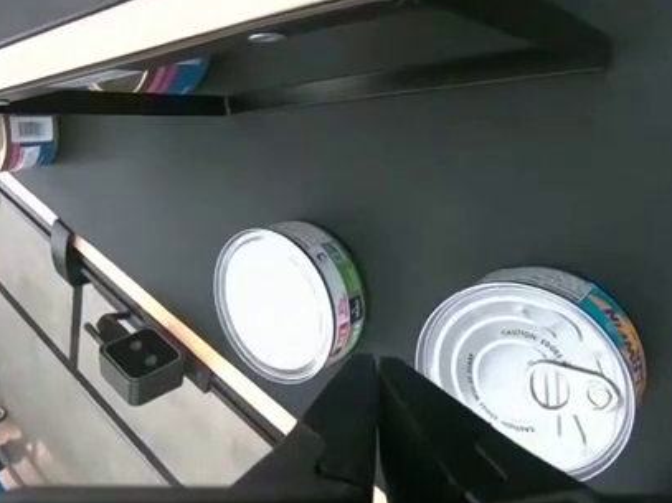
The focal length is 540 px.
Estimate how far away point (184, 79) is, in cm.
30.8
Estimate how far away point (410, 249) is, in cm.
26.0
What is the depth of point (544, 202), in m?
0.216
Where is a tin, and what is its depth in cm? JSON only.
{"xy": [530, 345], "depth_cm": 20.4}
